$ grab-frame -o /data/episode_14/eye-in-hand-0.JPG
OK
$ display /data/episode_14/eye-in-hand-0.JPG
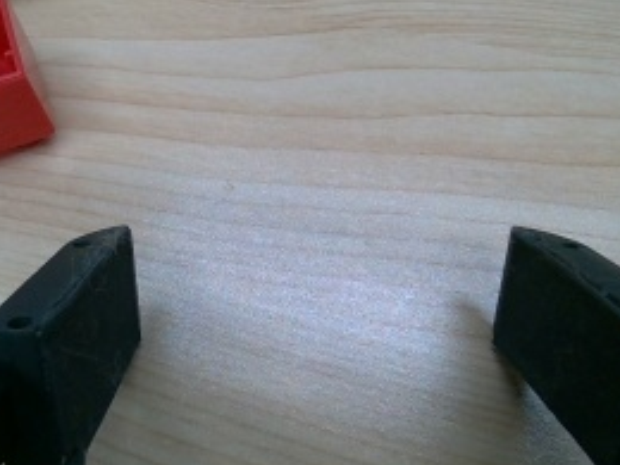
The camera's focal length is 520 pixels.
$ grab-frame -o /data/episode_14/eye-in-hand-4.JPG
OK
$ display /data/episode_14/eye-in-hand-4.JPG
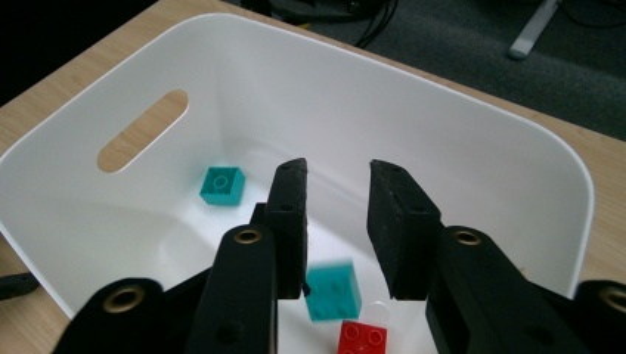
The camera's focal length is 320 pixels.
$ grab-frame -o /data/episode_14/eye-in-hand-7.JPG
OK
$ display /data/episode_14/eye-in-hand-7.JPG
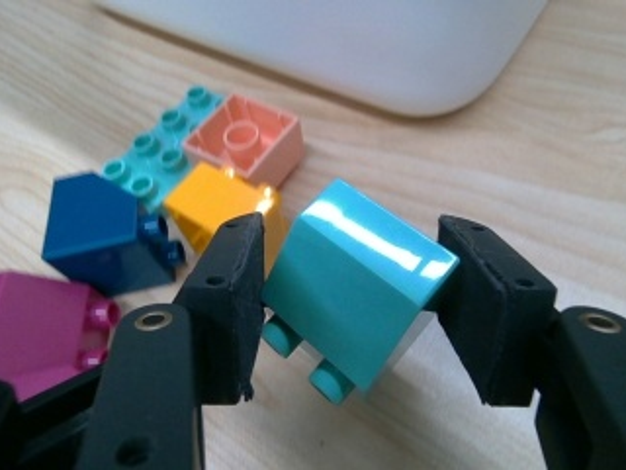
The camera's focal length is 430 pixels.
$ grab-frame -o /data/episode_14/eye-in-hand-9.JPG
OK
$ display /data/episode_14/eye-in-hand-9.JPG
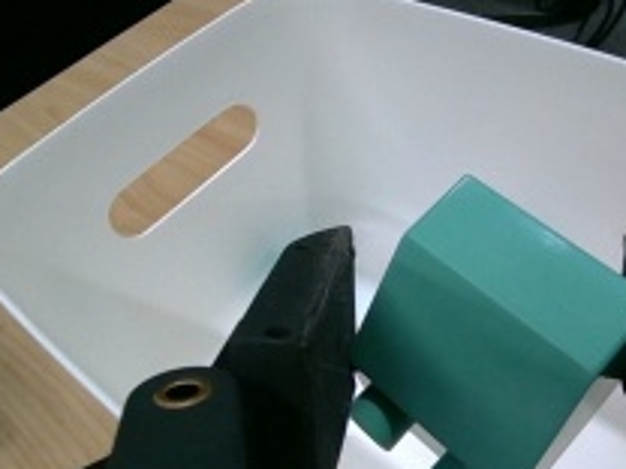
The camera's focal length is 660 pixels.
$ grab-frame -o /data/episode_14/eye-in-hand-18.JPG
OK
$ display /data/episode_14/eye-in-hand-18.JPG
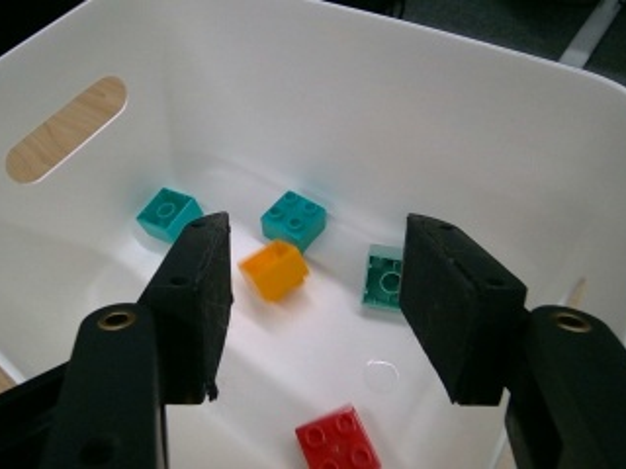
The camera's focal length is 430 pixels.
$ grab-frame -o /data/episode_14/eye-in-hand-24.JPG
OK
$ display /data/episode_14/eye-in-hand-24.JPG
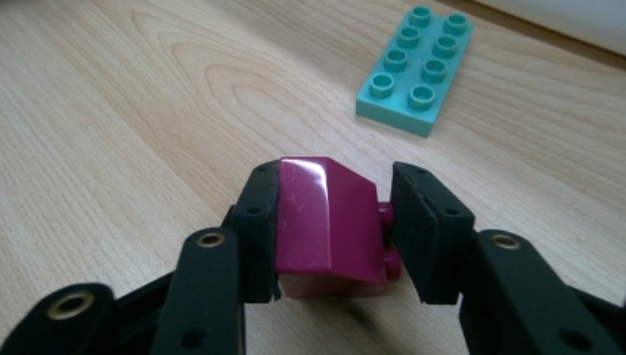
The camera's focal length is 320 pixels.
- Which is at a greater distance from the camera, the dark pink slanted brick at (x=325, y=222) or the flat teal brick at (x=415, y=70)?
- the flat teal brick
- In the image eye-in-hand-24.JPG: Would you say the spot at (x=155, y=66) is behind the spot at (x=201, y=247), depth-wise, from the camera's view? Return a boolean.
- true
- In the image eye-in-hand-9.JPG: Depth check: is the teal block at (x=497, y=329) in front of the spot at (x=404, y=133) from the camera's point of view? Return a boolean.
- true
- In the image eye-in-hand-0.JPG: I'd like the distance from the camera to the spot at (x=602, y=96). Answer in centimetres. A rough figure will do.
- 14 cm
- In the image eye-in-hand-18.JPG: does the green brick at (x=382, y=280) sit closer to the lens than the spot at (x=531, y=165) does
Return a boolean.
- false
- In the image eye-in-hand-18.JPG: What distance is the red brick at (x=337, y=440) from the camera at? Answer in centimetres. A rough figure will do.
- 21 cm
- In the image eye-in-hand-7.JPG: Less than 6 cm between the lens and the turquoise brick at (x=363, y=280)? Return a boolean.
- false
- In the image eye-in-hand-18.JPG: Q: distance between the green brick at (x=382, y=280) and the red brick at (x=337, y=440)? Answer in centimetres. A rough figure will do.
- 9 cm
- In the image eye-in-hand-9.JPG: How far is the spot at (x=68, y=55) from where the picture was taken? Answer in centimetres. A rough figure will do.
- 88 cm
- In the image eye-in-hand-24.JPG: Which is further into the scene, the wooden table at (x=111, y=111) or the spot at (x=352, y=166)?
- the wooden table at (x=111, y=111)
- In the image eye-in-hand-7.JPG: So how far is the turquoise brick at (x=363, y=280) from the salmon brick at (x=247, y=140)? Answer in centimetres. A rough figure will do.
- 10 cm
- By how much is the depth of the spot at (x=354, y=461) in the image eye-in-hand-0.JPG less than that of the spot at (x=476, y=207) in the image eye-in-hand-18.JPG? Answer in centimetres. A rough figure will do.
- 13 cm
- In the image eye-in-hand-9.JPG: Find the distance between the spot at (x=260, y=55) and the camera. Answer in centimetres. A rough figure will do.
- 31 cm
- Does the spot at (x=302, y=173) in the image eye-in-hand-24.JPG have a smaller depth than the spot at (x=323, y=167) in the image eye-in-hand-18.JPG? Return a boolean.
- true
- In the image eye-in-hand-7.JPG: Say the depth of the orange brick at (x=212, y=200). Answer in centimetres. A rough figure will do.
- 13 cm
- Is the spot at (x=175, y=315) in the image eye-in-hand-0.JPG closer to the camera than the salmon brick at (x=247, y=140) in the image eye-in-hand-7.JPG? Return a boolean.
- true
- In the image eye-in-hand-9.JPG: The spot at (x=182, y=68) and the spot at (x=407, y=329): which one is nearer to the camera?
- the spot at (x=407, y=329)
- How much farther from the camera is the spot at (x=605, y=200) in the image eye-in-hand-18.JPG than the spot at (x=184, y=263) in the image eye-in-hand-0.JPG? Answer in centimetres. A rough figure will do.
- 5 cm
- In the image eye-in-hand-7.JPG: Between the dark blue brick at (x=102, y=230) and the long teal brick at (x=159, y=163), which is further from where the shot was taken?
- the long teal brick
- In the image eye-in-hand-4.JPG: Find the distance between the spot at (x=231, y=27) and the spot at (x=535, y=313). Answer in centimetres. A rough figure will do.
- 24 cm
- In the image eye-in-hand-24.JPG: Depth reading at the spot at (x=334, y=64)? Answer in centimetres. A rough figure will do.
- 15 cm
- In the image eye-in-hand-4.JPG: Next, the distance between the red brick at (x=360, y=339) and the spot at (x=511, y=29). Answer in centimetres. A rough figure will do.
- 165 cm
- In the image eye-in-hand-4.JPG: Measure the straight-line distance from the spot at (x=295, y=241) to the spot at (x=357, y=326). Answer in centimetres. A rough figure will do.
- 17 cm
